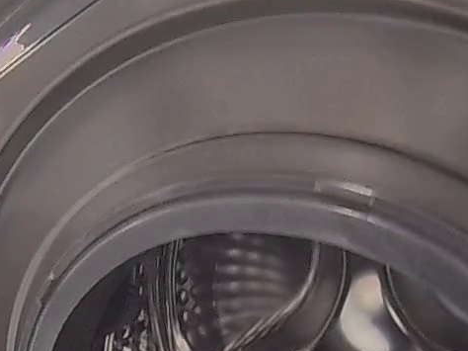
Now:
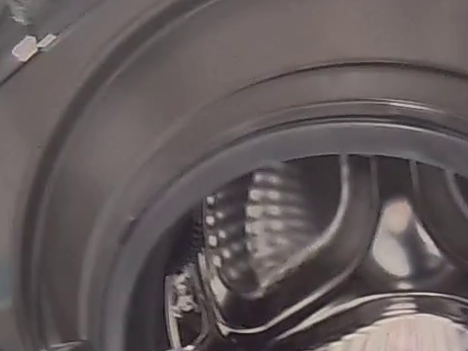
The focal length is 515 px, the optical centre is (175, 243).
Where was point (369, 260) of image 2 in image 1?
[336, 335]
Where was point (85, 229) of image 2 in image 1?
[12, 282]
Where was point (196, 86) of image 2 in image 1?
[122, 144]
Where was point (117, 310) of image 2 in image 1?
out of view
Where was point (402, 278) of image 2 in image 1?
out of view
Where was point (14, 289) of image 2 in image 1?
out of view
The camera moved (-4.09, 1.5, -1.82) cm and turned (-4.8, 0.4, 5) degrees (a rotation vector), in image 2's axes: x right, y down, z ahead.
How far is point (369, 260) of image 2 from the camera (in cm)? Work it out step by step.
Match in image 1: (336, 335)
Lens distortion: too large to triangulate
Depth ≈ 50.8 cm
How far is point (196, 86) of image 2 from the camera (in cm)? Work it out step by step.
Match in image 1: (122, 144)
Lens distortion: small
Without the rotation = (122, 144) rotated by (4.8, -0.4, -5) degrees = (107, 104)
Disparity in x = 107 − 196 = -89 px
Pixels from centre = 107 − 175 = -68 px
Depth = (focal length × move right − pixels from centre × move ahead) / disparity = (515 × (-4.09) − (-68) × (-1.82)) / (-89) = (-2106.35 − 123.76) / (-89) = -2230.11 / (-89) = 25.1 cm
